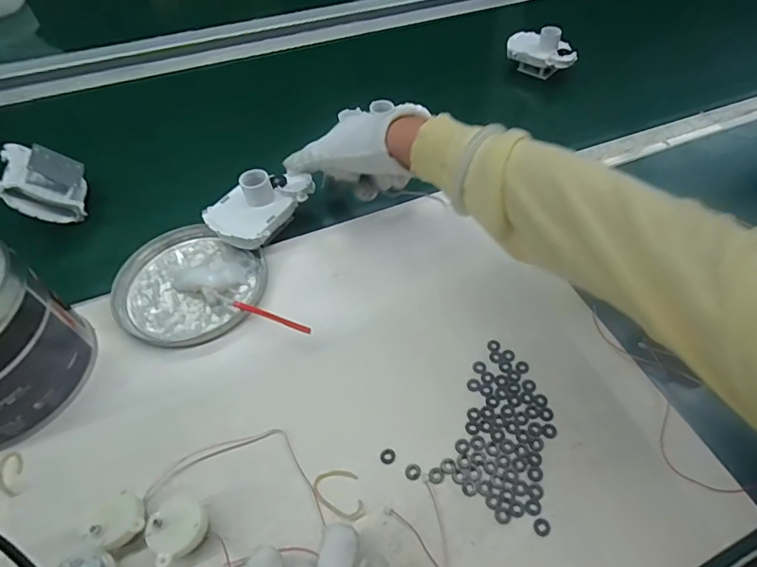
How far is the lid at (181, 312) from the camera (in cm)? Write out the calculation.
Edges: (111, 285), (266, 285)
Physical size ≈ 14.2 cm
Apparent size = 266 − 111 = 155 px
Focal length ≈ 460 px
Distance from the camera = focal length × physical size / apparent size = 460 × 14.2 / 155 = 42.1 cm
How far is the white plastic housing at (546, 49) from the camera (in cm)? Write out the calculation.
Edges: (506, 52), (577, 52)
Physical size ≈ 10.1 cm
Apparent size = 577 − 506 = 71 px
Distance from the camera = focal length × physical size / apparent size = 460 × 10.1 / 71 = 65.4 cm
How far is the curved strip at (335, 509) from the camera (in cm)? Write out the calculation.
Edges: (315, 477), (364, 515)
Physical size ≈ 4.2 cm
Apparent size = √((364 − 315)² + (515 − 477)²) = 62 px
Distance from the camera = focal length × physical size / apparent size = 460 × 4.2 / 62 = 31.2 cm
